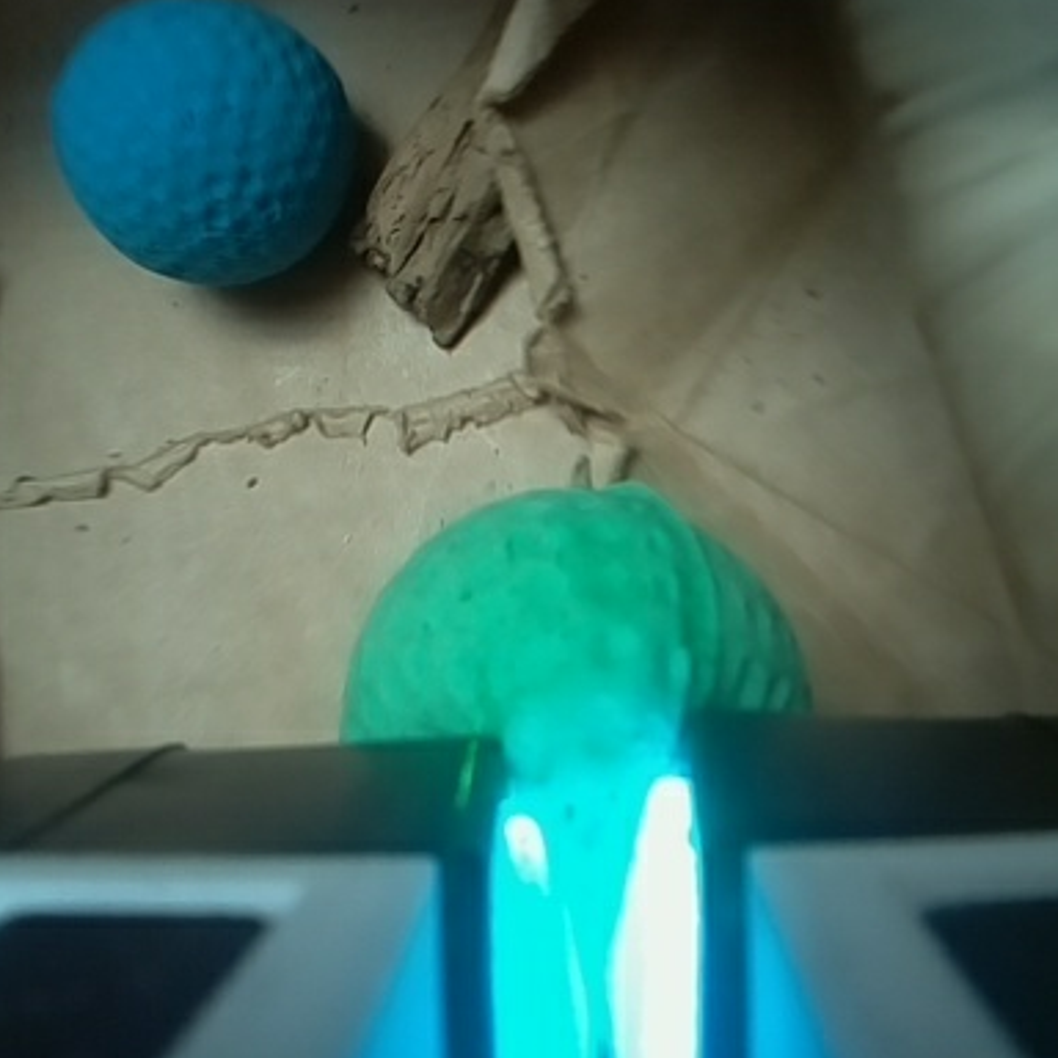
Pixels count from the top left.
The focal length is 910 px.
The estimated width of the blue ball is 4cm.
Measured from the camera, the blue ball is 11cm away.
